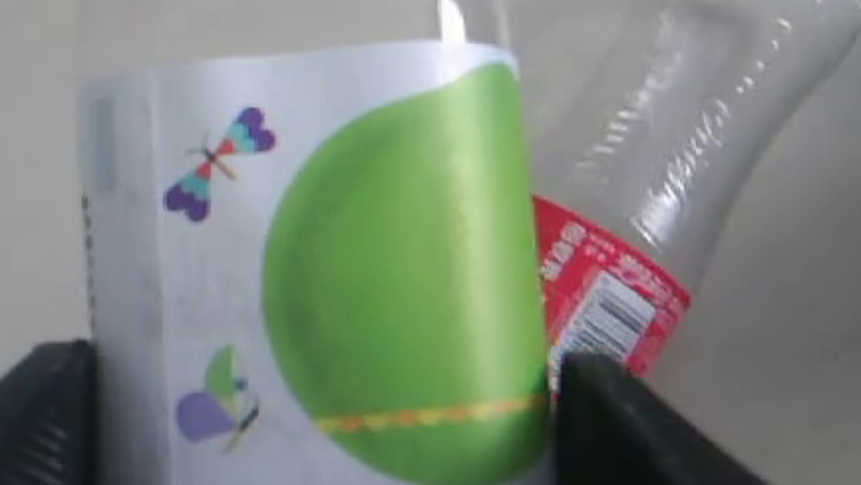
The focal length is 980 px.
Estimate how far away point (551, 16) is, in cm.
33.3
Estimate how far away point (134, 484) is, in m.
0.111
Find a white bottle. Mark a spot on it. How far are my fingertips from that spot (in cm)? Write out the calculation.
Where the fingertips would meet: pixel (339, 419), depth ≈ 12.0 cm
White bottle: pixel (315, 267), depth ≈ 10.8 cm
Forward = object depth - fingertip depth = 10.8 - 12.0 = -1.2 cm
Right of the fingertips ≈ -0.3 cm
Down from the fingertips ≈ -2.0 cm
Straight-line distance = √(forward² + right² + down²) = √((-1.2)² + (-0.3)² + (-2.0)²) = 2.4 cm
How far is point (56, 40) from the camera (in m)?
0.328
